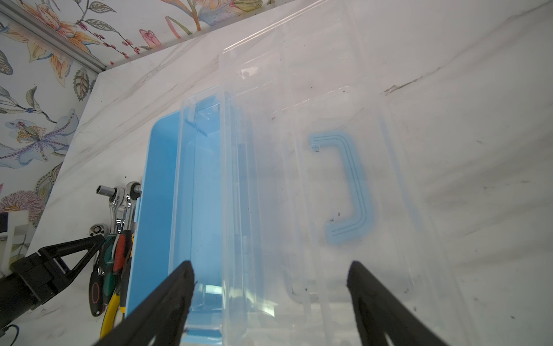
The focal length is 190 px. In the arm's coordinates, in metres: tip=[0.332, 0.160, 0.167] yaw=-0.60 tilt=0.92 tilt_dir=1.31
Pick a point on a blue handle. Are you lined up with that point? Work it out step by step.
Blue handle: pixel (348, 229)
Going straight down, the gripper lands at: (319, 257)
Error right in the picture ≈ 0.035 m
Error up in the picture ≈ 0.028 m
Picture right, in the arm's axes = (cos(yaw), sin(yaw)) = (cos(-0.60), sin(-0.60)) = (0.825, -0.565)
Picture up, in the arm's axes = (-sin(yaw), cos(yaw)) = (0.565, 0.825)
Move = error right × picture right + error up × picture up = 0.035 × (0.825, -0.565) + 0.028 × (0.565, 0.825) = (0.045, 0.003) m
Goal = tip + move = (0.332, 0.160) + (0.045, 0.003) = (0.377, 0.163) m
Length of the move = √(0.045² + 0.003²) = 0.045 m
Lined up (within 0.02 m)? 0.045 ≥ 0.02, so no
